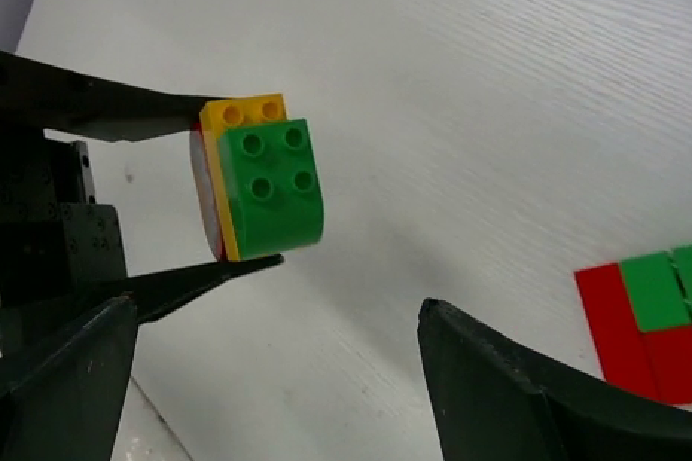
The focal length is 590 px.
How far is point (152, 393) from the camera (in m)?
0.491
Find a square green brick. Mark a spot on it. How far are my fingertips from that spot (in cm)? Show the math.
Where the fingertips would meet: at (274, 310), depth ≈ 14.9 cm
Square green brick: at (268, 164), depth ≈ 21.2 cm
Forward = object depth - fingertip depth = 21.2 - 14.9 = 6.3 cm
Right of the fingertips ≈ -0.2 cm
Down from the fingertips ≈ -4.4 cm
Straight-line distance = √(forward² + right² + down²) = √(6.3² + (-0.2)² + (-4.4)²) = 7.7 cm
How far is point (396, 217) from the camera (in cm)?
36.0
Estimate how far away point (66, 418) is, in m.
0.103
